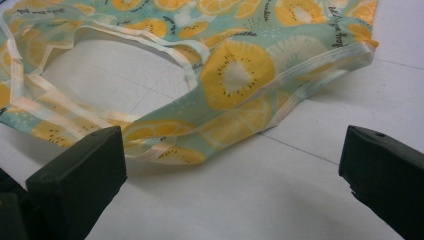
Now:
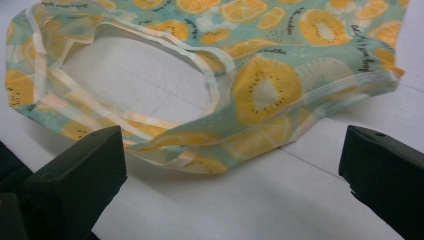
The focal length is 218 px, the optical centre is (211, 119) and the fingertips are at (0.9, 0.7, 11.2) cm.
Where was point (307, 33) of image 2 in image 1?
[283, 18]
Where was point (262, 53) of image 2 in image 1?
[232, 37]
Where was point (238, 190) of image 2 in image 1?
[219, 179]
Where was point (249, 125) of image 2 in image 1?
[223, 110]
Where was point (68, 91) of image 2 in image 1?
[43, 94]
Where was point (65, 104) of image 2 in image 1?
[38, 105]
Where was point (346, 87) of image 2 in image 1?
[322, 64]
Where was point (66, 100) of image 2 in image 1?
[39, 102]
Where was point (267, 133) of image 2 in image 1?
[245, 119]
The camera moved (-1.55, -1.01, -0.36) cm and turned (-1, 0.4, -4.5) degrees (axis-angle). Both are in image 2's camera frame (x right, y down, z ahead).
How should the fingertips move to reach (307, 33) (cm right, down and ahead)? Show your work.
Same point in image 1: (283, 18)
Lens distortion: small
Without the rotation = (283, 18) rotated by (1, -0.4, 4.5) degrees = (290, 20)
Disparity in x = 290 − 307 = -17 px
Pixels from centre = 290 − 211 = 79 px
Depth = (focal length × move right − pixels from centre × move ahead) ÷ disparity = (218 × (-1.55) − 79 × (-0.36)) ÷ (-17) = (-337.9 − (-28.44)) ÷ (-17) = -309.46 ÷ (-17) = 18.2 cm
Right of the camera = (x − centre x) × depth ÷ focal length = (307 − 211) × 18.2 ÷ 218 = 8.0 cm
Down from the camera = (y − centre y) × depth ÷ focal length = (33 − 119) × 18.2 ÷ 218 = -7.2 cm
Offset = (right, down, depth) − fingertips = (8.0, -7.2, 18.2) − (0.9, 0.7, 11.2) = (7.1, -7.9, 7.0) cm
Would the fingertips close on that exact spot? no
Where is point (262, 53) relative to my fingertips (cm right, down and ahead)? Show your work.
Same point in image 1: (232, 37)
Lens distortion: small
Without the rotation = (232, 37) rotated by (1, -0.4, 4.5) degrees = (237, 35)
Disparity in x = 237 − 262 = -25 px
Pixels from centre = 237 − 211 = 26 px
Depth = (focal length × move right − pixels from centre × move ahead) ÷ disparity = (218 × (-1.55) − 26 × (-0.36)) ÷ (-25) = (-337.9 − (-9.36)) ÷ (-25) = -328.54 ÷ (-25) = 13.1 cm
Right of the camera = (x − centre x) × depth ÷ focal length = (262 − 211) × 13.1 ÷ 218 = 3.1 cm
Down from the camera = (y − centre y) × depth ÷ focal length = (53 − 119) × 13.1 ÷ 218 = -4.0 cm
Offset = (right, down, depth) − fingertips = (3.1, -4.0, 13.1) − (0.9, 0.7, 11.2) = (2.2, -4.7, 1.9) cm
Would the fingertips close on that exact spot? no
